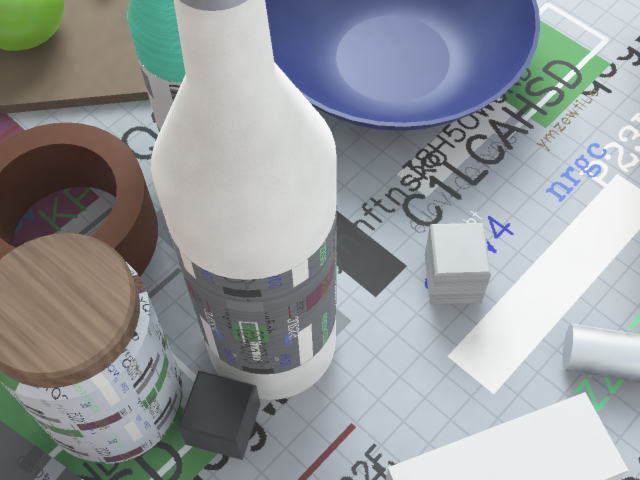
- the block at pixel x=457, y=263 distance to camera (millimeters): 501
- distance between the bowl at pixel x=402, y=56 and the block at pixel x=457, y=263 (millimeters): 190
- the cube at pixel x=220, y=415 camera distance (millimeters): 464
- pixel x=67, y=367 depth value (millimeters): 378
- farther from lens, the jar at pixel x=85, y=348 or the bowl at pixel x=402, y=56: bowl
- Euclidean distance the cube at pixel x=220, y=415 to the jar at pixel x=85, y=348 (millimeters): 107
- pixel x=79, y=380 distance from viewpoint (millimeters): 386
